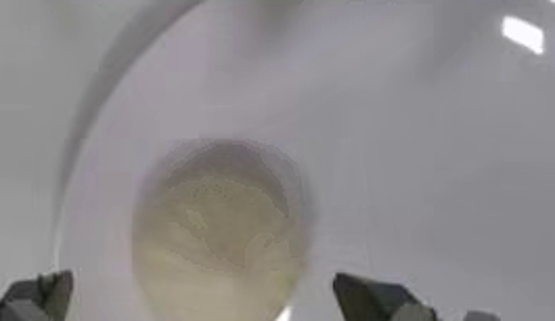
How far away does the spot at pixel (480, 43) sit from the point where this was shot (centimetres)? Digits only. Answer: 35.5
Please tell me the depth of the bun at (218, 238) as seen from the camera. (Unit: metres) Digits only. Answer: 0.303
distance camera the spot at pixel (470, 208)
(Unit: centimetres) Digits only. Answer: 36.6
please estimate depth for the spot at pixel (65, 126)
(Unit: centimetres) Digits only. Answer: 34.0
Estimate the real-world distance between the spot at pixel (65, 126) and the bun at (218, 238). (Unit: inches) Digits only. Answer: 4.1
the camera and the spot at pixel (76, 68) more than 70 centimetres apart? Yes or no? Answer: No.
